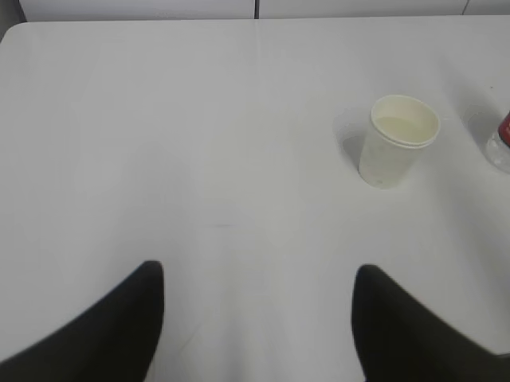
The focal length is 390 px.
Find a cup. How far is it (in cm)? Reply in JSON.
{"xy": [404, 127], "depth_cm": 40.0}
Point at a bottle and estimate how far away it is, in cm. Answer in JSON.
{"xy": [498, 145], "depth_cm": 45.4}
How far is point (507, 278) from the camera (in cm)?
37.6
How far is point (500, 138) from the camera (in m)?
0.450
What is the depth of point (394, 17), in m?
0.714
